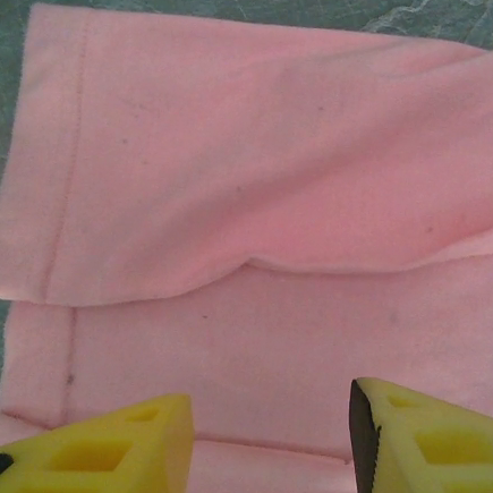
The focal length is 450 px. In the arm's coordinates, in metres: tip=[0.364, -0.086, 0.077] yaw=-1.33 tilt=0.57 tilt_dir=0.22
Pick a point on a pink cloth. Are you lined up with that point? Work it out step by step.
Pink cloth: pixel (253, 217)
Spot straight below the gripper: (270, 357)
Error right in the picture ≈ -0.005 m
Error up in the picture ≈ 0.050 m
Picture right, in the arm's axes = (cos(yaw), sin(yaw)) = (cos(-1.33), sin(-1.33)) = (0.238, -0.971)
Picture up, in the arm's axes = (-sin(yaw), cos(yaw)) = (0.971, 0.238)
Move = error right × picture right + error up × picture up = -0.005 × (0.238, -0.971) + 0.050 × (0.971, 0.238) = (0.047, 0.017) m
Target = tip + move = (0.364, -0.086) + (0.047, 0.017) = (0.411, -0.069) m
Distance to move = √(0.047² + 0.017²) = 0.050 m
Lined up (within 0.02 m)? 0.050 ≥ 0.02, so no
